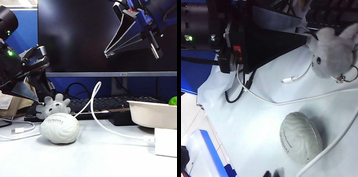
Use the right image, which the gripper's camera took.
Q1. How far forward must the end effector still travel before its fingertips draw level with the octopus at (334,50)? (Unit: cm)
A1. 18.0 centimetres

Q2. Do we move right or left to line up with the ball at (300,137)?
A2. right

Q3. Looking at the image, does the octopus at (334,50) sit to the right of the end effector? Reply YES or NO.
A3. YES

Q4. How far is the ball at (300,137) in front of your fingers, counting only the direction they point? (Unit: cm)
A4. 11.8 centimetres

